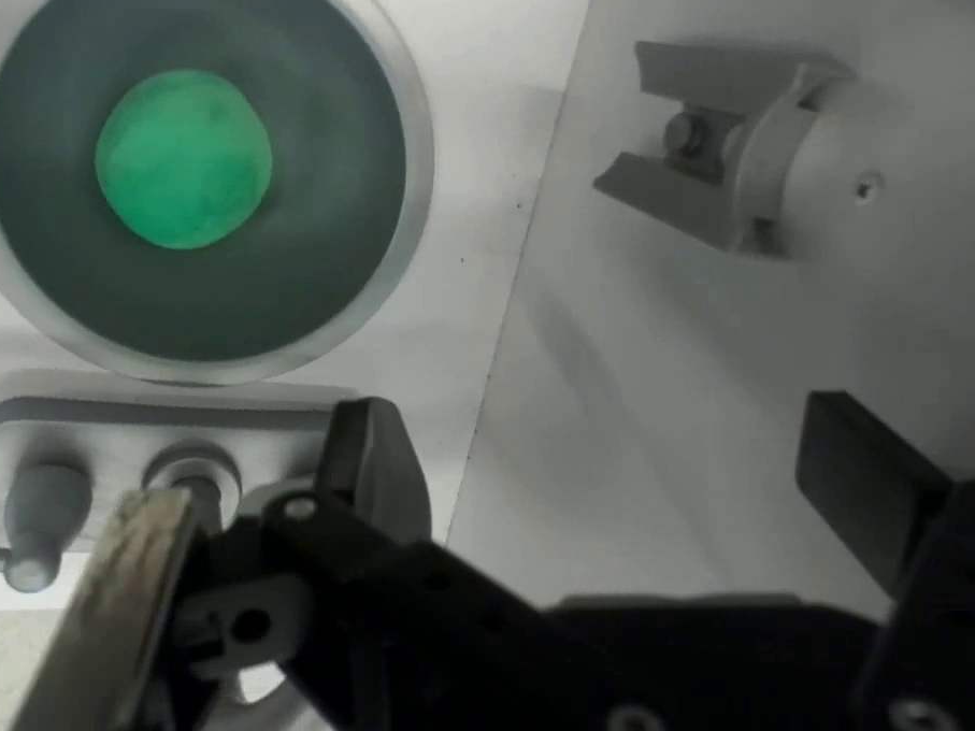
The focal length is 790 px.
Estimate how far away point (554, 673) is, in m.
0.075
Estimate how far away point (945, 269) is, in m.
0.148
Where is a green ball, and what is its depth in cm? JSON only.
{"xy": [185, 152], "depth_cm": 28.1}
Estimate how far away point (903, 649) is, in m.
0.078
